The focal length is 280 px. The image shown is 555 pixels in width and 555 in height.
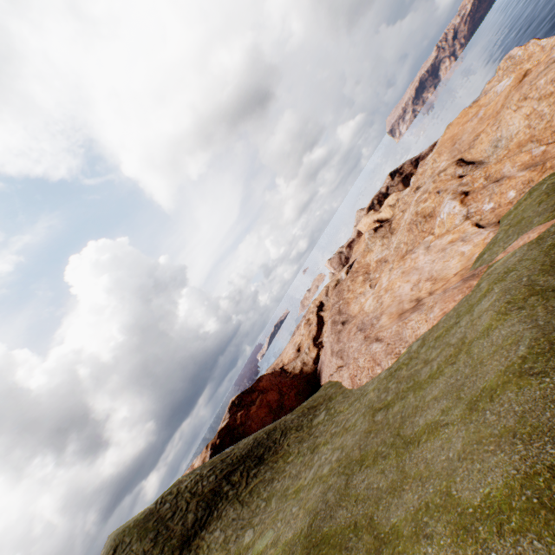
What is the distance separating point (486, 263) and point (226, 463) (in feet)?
76.4

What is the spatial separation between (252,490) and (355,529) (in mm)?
12482

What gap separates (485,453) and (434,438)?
2453mm

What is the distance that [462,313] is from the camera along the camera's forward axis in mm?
12969

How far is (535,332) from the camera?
24.1ft

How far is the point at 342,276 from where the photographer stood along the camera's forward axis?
2099 inches

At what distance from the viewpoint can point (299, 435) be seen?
21.2m

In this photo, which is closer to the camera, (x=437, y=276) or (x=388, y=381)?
(x=388, y=381)

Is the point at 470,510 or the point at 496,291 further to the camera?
the point at 496,291

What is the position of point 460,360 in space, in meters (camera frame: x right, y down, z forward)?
(6.66, 3.02, 10.12)

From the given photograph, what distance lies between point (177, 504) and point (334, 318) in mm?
26287

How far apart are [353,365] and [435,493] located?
53.4 feet

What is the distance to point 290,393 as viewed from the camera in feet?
133

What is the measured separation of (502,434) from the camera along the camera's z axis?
231 inches

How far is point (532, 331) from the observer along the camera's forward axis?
293 inches

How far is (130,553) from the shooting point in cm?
1852

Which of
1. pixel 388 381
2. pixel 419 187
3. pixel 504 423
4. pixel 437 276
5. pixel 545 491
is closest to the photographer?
pixel 545 491

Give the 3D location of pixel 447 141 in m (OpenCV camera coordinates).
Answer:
(22.24, -17.71, 36.22)

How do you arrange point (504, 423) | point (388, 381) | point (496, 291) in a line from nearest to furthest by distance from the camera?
point (504, 423)
point (496, 291)
point (388, 381)

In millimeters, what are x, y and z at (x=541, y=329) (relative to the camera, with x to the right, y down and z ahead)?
(6929, 1377, 7281)

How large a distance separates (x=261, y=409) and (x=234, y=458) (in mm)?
14978

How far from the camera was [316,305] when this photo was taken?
2510 inches

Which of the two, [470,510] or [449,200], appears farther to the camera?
[449,200]
